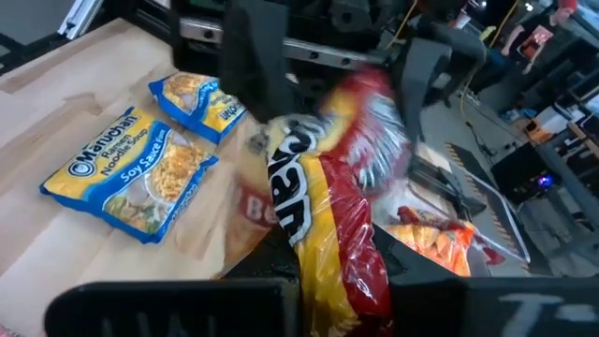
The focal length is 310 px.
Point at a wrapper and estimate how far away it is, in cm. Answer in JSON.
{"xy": [328, 193], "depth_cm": 7.9}
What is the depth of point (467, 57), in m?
0.19
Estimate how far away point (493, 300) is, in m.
0.04
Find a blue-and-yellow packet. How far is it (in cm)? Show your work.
Location: (129, 179)
Endpoints: (86, 145), (182, 211)
Size in pixels = √((182 - 86)² + (211 - 145)²) = 116 px
Real size ≈ 11.1 cm
Distance = focal length × real size / size in pixels = 310 × 11.1 / 116 = 29.7 cm
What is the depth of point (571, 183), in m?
2.75
